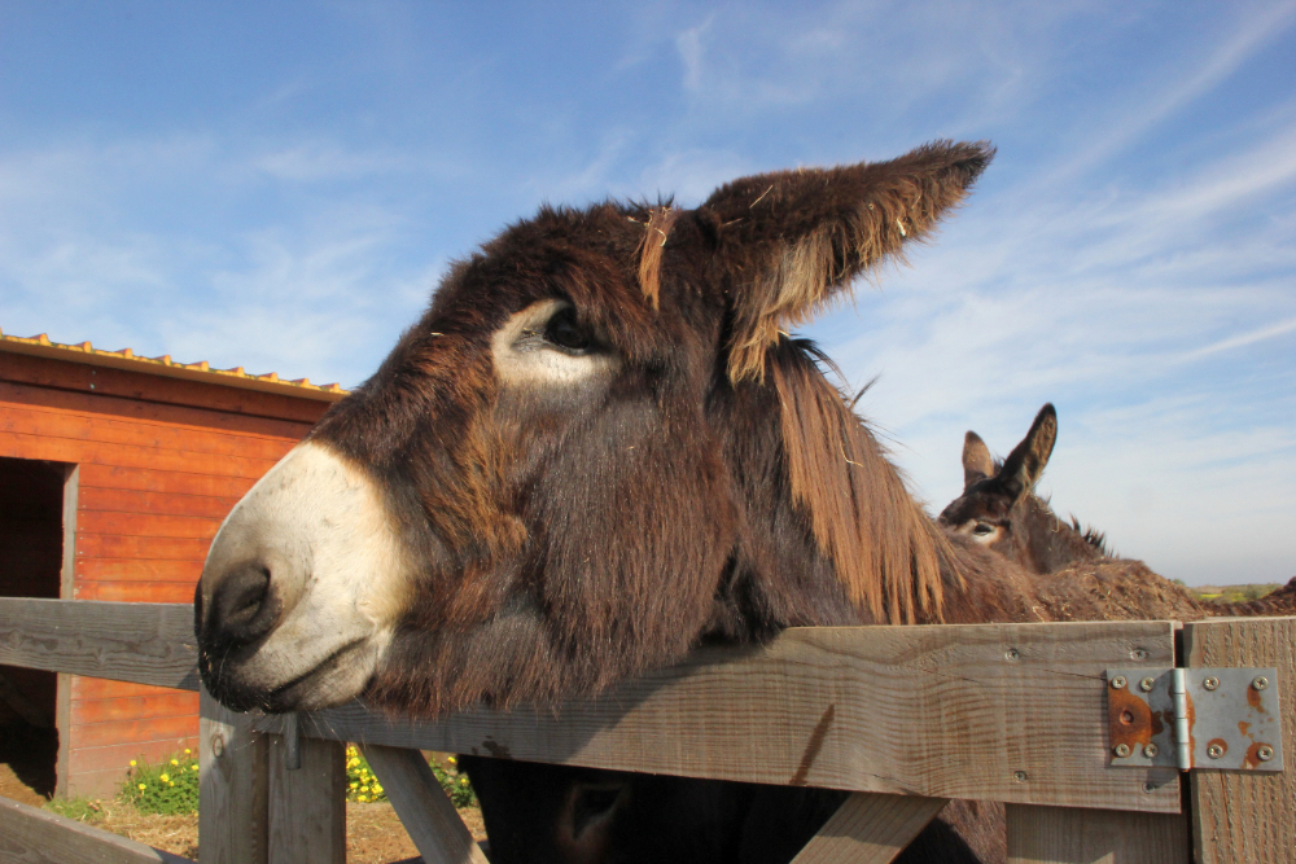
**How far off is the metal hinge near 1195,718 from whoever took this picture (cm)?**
Maybe 71.9 centimeters.

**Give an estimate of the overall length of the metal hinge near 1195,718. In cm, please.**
around 13.0 centimeters

